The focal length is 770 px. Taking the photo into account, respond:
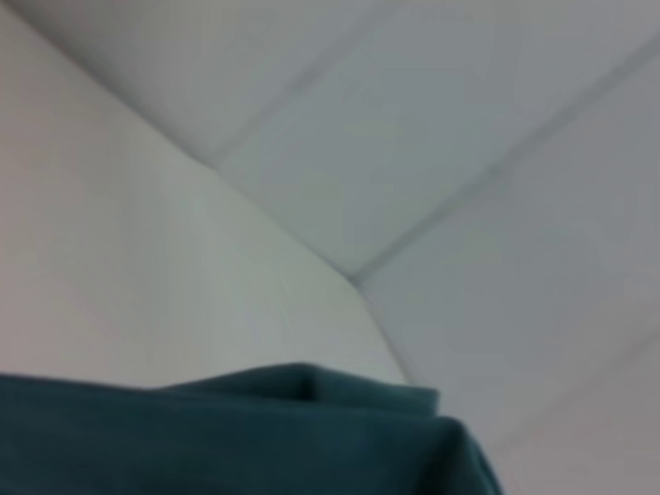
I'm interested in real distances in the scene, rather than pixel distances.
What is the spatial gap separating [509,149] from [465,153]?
73mm

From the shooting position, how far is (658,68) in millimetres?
1128

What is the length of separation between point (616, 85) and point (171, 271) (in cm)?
77.0

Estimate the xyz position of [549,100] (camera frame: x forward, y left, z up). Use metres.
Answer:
(1.146, -0.320, 0.216)

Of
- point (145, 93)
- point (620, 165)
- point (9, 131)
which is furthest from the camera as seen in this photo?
point (620, 165)

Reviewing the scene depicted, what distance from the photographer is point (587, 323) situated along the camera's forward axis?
100.5 centimetres

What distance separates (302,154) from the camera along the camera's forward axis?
106.6 centimetres

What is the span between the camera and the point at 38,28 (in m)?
0.83

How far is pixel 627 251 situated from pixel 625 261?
1.5 cm

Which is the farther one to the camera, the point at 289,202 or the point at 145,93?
the point at 289,202

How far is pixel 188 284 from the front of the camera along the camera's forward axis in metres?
0.70

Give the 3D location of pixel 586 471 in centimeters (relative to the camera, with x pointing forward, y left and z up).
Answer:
(93.3, -30.3, -26.6)

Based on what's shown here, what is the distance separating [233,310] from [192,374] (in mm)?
168

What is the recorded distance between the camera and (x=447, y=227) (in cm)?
120.9

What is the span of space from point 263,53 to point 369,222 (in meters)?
0.35

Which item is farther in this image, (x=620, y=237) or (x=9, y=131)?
(x=620, y=237)

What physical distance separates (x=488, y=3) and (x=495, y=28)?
41 mm

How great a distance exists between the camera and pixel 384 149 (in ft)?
3.64

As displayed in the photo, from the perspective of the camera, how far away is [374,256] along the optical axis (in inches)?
48.76

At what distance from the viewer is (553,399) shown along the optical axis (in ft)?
3.26

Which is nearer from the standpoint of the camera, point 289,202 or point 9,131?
point 9,131

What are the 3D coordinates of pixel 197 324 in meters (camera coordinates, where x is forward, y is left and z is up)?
(0.659, 0.115, -0.067)

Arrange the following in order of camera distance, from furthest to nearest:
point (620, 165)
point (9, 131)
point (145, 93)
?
point (620, 165) > point (145, 93) > point (9, 131)
